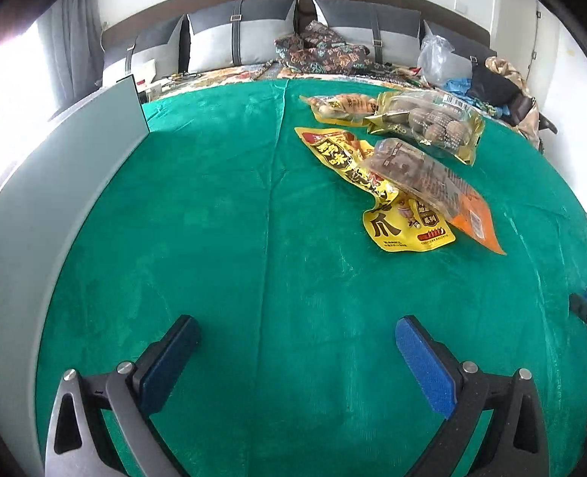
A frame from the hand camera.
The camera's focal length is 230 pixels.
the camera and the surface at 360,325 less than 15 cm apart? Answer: yes
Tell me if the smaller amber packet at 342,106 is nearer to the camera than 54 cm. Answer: yes
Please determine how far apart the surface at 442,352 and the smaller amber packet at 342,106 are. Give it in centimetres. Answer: roughly 25.6 cm
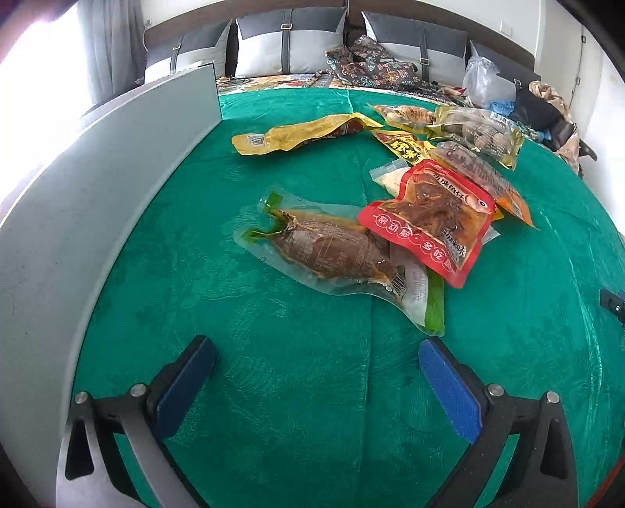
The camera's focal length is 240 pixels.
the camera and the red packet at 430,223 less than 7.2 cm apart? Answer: no
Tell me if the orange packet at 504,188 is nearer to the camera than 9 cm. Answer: no
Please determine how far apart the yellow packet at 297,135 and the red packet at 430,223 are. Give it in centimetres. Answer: roughly 15.1 cm
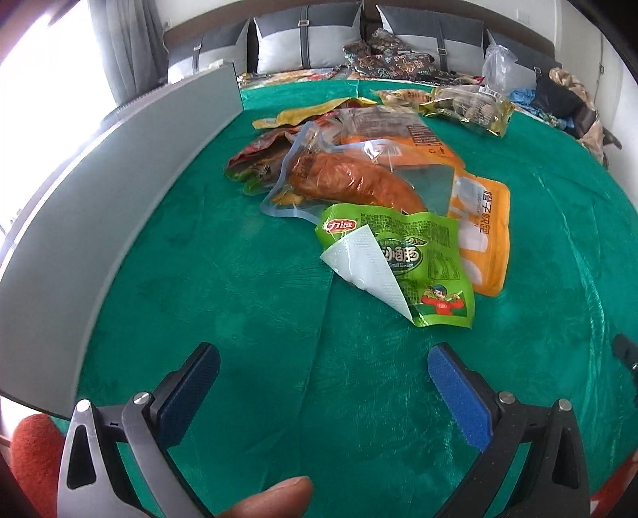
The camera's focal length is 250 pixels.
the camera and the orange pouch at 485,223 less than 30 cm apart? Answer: yes
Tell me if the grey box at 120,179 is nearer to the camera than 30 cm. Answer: yes
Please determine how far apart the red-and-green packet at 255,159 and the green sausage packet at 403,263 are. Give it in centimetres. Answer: roughly 13.9 cm
